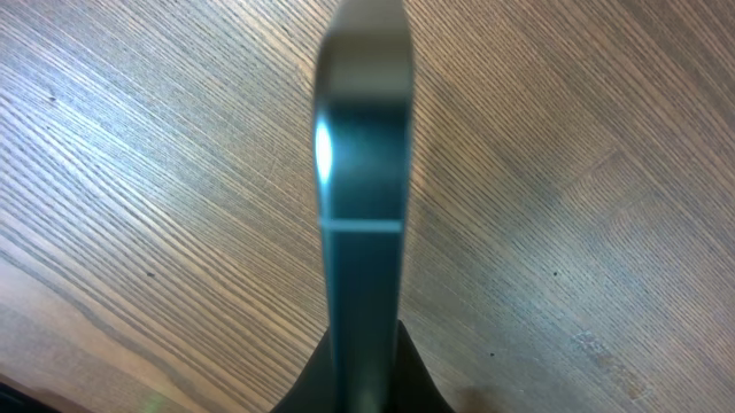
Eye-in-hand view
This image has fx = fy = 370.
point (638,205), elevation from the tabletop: 0 mm
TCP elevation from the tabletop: 141 mm
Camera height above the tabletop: 216 mm
